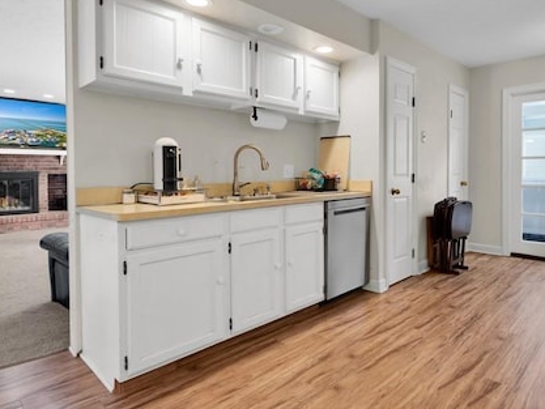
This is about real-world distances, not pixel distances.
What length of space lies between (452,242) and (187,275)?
3128 millimetres

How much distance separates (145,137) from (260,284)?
127cm

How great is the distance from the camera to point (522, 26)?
3367 mm

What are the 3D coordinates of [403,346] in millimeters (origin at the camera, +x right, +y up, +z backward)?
(856, -915, -2405)

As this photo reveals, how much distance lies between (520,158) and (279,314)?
12.8 ft

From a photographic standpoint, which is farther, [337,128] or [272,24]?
[337,128]

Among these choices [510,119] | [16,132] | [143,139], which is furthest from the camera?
[16,132]

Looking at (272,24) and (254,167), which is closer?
(272,24)

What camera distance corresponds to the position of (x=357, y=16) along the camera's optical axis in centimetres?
313

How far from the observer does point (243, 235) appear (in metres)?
2.40

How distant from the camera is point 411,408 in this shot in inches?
71.2

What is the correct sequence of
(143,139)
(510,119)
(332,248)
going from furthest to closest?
1. (510,119)
2. (332,248)
3. (143,139)

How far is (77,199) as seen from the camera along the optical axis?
2246 millimetres

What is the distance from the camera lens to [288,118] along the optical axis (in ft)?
11.0

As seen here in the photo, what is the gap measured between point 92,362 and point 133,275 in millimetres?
732

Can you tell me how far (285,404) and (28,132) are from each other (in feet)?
25.9

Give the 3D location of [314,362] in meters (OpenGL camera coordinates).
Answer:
(0.26, -0.93, -2.25)

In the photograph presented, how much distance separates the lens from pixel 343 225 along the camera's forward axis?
315 cm

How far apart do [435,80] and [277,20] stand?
2.52 m

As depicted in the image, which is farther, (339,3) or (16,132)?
(16,132)

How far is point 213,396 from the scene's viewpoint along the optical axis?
6.42 feet

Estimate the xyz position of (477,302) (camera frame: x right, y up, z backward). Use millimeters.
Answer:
(1785, -839, -3132)

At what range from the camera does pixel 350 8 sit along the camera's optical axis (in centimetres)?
304
